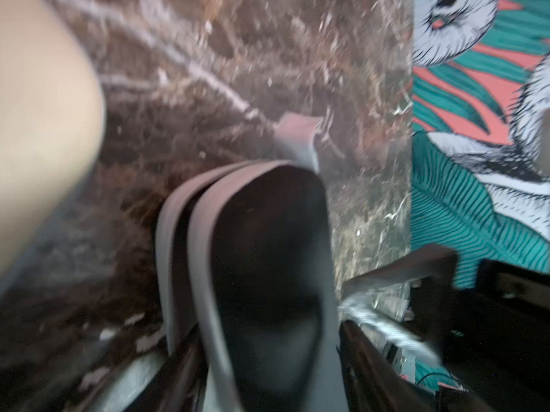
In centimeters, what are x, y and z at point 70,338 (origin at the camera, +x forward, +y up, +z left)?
(7.6, -4.1, 6.7)

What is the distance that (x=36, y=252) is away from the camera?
0.225 feet

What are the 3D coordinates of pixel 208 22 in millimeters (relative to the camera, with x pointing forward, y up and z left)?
(109, 83, 32)

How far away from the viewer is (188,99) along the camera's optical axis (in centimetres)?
10.3

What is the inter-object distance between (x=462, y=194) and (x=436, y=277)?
19.91 inches

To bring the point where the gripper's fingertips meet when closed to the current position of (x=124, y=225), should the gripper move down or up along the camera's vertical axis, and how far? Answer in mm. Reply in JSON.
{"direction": "up", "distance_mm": 41}

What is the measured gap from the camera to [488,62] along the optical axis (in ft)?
1.54

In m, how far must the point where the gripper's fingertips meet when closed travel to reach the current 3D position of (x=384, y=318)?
0.08

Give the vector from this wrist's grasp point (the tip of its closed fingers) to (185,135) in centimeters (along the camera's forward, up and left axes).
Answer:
(0.7, 7.8, 3.9)

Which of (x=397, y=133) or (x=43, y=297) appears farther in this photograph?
(x=397, y=133)

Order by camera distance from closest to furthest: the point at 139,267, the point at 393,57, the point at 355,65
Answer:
the point at 139,267 → the point at 355,65 → the point at 393,57

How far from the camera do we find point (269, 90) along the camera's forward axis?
0.14 metres

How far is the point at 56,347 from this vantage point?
7.4cm

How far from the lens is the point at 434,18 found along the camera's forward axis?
1.677ft

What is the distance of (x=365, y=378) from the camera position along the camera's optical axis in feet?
0.24

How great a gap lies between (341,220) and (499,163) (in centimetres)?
47.6

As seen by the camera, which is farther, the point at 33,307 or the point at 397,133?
the point at 397,133

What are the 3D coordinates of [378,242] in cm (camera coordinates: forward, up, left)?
(34.3, -5.0, -15.2)

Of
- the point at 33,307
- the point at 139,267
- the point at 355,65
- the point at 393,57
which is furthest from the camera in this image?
the point at 393,57

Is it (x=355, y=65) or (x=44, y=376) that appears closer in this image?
(x=44, y=376)

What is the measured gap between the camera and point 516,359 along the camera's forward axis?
0.423 feet

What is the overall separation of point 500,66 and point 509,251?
0.35 meters

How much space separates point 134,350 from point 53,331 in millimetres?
29

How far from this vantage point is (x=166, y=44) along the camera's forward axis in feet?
0.31

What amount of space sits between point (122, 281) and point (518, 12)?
0.73 metres

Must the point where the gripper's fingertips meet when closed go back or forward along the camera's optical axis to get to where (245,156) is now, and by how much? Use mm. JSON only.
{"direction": "forward", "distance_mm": 36}

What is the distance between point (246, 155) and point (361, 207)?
0.20 m
